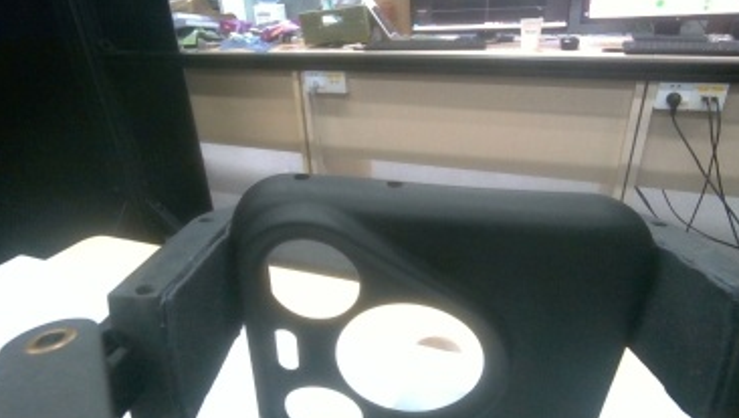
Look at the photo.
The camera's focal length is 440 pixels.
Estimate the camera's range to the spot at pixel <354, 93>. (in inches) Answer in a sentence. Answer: Measured from the camera, the spot at pixel <354, 93> is 64.6 inches away.
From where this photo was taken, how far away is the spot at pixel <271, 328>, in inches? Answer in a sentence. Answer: The estimated depth of the spot at pixel <271, 328> from the camera is 3.5 inches.
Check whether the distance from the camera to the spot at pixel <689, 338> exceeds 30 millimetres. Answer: Yes
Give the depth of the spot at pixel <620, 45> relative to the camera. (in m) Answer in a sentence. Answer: The distance from the camera to the spot at pixel <620, 45> is 1.411 metres.
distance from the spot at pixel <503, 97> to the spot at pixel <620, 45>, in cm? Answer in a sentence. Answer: The 3D distance between the spot at pixel <503, 97> and the spot at pixel <620, 45> comes to 41.9 centimetres.
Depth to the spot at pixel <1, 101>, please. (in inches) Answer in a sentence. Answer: In this image, the depth of the spot at pixel <1, 101> is roughly 47.7 inches.
